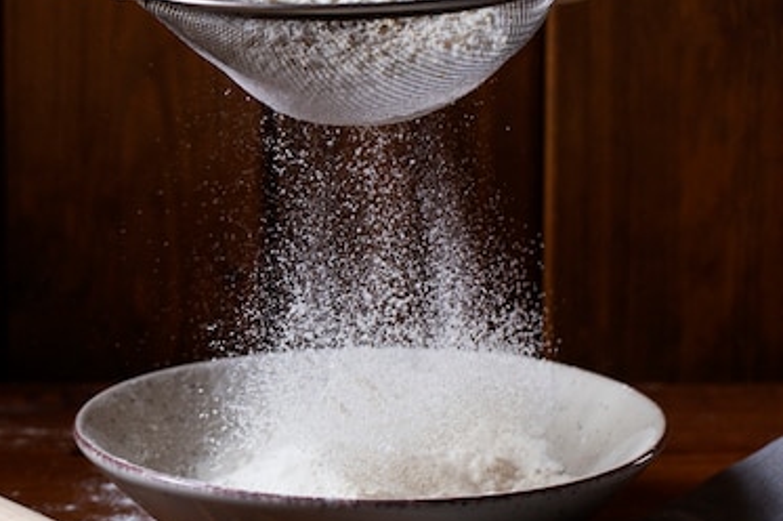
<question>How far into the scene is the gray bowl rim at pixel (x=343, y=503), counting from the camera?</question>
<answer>roughly 3.5 feet</answer>
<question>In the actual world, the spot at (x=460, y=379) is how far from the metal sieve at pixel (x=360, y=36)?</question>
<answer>roughly 0.6 feet</answer>
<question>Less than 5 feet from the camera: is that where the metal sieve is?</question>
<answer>yep</answer>
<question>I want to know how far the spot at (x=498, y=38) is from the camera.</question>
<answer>roughly 4.0 feet</answer>
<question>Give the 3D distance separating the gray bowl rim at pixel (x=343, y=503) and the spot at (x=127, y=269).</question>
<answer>roughly 1.4 feet</answer>
